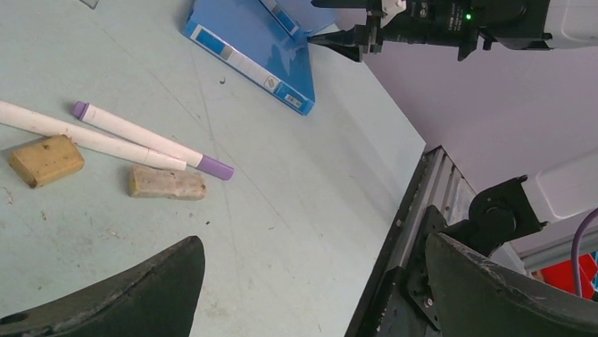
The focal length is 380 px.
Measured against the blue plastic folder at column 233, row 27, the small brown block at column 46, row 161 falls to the left in the image.
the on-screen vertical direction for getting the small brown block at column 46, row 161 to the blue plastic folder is up
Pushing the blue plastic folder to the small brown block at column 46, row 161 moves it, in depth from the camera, closer
